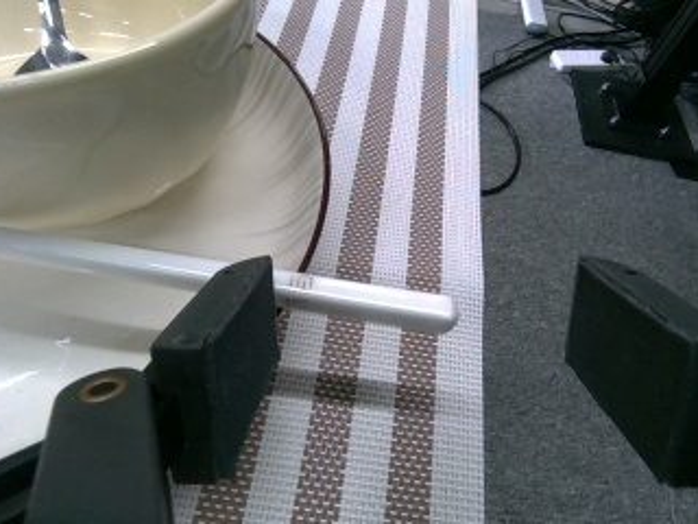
the long white plastic chopstick at (363, 300) range from camera:
10.4 centimeters
the cream ceramic bowl at (83, 121) z distance from camera:
9.0 centimeters
the spot at pixel (184, 127) distance from viewpoint:
11.1 centimeters
the spot at pixel (576, 36) z-depth:
136.0 centimeters
real distance the cream ceramic bowl at (83, 121) to the long white plastic chopstick at (363, 300):
6.4 centimeters
nearest pick (the spot at pixel (116, 140), the spot at pixel (585, 94)):
the spot at pixel (116, 140)
